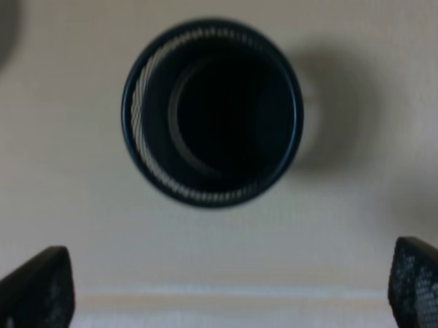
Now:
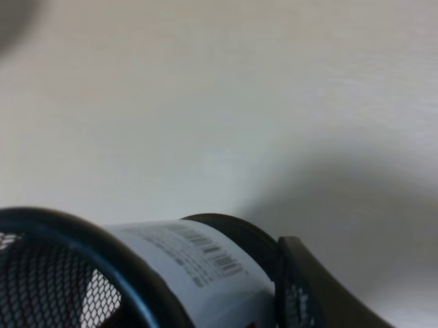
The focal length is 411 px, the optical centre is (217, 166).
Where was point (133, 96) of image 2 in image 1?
[88, 94]
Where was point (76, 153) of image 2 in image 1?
[53, 142]
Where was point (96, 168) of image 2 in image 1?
[69, 151]
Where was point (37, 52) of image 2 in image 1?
[20, 73]
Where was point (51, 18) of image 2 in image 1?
[27, 47]
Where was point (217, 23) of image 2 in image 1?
[138, 33]
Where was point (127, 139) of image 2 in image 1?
[87, 125]
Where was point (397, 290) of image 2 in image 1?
[301, 213]
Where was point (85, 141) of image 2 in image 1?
[59, 132]
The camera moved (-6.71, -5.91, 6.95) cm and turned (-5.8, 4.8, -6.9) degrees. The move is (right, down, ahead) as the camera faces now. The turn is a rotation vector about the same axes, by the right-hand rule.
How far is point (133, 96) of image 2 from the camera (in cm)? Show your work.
Same point in image 1: (88, 94)
Lens distortion: small
Corrected for the turn = (88, 94) rotated by (5.8, -4.8, 6.9) degrees = (58, 29)
Parallax in x = 58 - 133 = -75 px
Pixels from centre = 58 - 217 = -159 px
Depth = (focal length * move right - pixels from centre * move ahead) / parallax = (411 * (-6.71) - (-159) * 6.95) / (-75) = (-2757.81 - (-1105.05)) / (-75) = -1652.76 / (-75) = 22.0 cm
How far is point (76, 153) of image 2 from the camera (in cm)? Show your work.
Same point in image 1: (53, 142)
Lens distortion: small
Corrected for the turn = (53, 142) rotated by (5.8, -4.8, 6.9) degrees = (16, 75)
Parallax in y = 75 - 153 = -78 px
Pixels from centre = 75 - 166 = -91 px
Depth = (focal length * move down - pixels from centre * move ahead) / parallax = (411 * (-5.91) - (-91) * 6.95) / (-78) = (-2429.01 - (-632.45)) / (-78) = -1796.56 / (-78) = 23.0 cm
